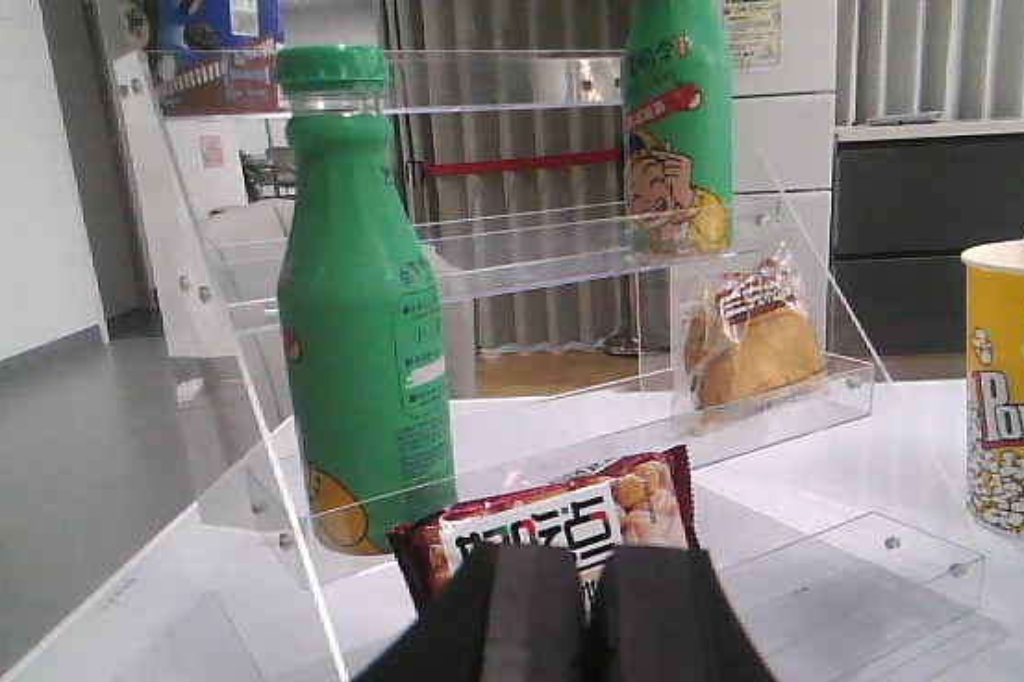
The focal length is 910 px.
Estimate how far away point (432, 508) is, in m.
0.38
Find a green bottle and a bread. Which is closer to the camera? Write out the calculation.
Green bottle: pixel (363, 315), depth ≈ 35.6 cm
Bread: pixel (756, 343), depth ≈ 49.5 cm
Depths: 35.6 < 49.5
Closer: green bottle
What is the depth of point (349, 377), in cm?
36.2
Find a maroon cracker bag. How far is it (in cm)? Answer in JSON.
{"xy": [556, 527], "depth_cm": 37.3}
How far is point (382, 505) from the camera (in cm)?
37.3
